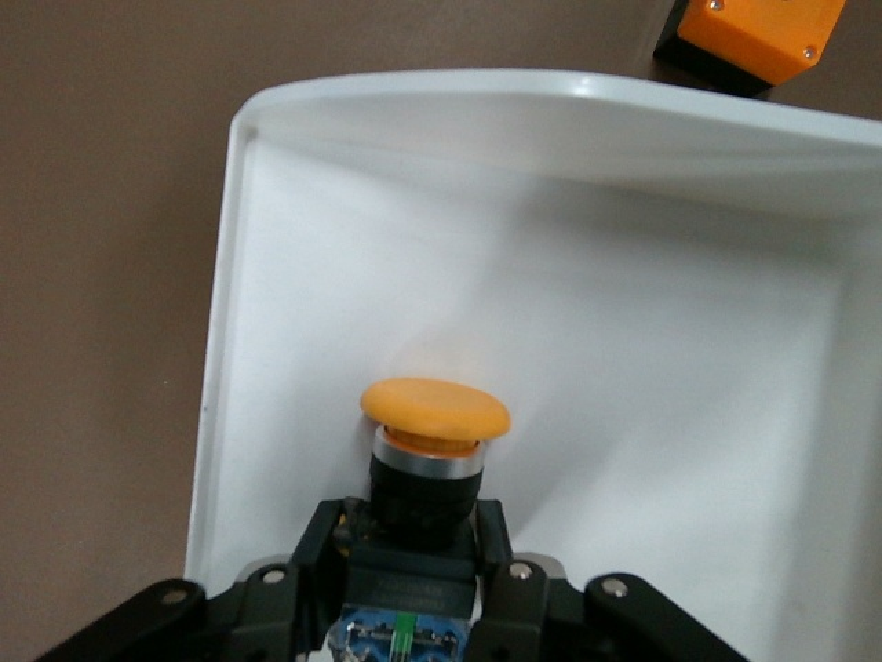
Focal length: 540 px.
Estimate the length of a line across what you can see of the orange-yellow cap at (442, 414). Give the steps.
True size ≈ 4.0 cm
Endpoints: (362, 403), (509, 424)
Size in the image = √((509 − 362)² + (424 − 403)²) = 148 px
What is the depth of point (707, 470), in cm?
16.6
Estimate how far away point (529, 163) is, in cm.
14.4
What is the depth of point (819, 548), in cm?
16.7
